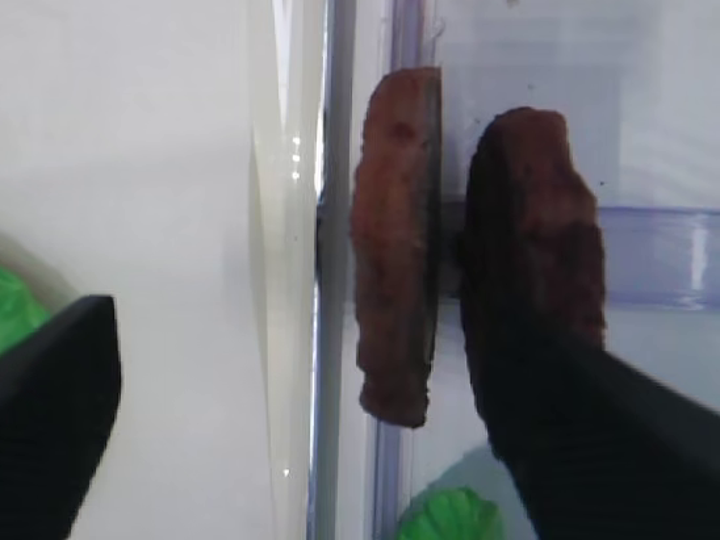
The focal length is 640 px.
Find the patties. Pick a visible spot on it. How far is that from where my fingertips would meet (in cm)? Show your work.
Where the fingertips would meet: pixel (301, 336), depth ≈ 12.2 cm
Patties: pixel (398, 279), depth ≈ 13.4 cm
Forward = object depth - fingertip depth = 13.4 - 12.2 = 1.2 cm
Right of the fingertips ≈ 2.0 cm
Down from the fingertips ≈ -1.0 cm
Straight-line distance = √(forward² + right² + down²) = √(1.2² + 2.0² + (-1.0)²) = 2.5 cm
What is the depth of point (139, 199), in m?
0.228
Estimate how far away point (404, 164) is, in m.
0.138
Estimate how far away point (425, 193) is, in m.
0.140
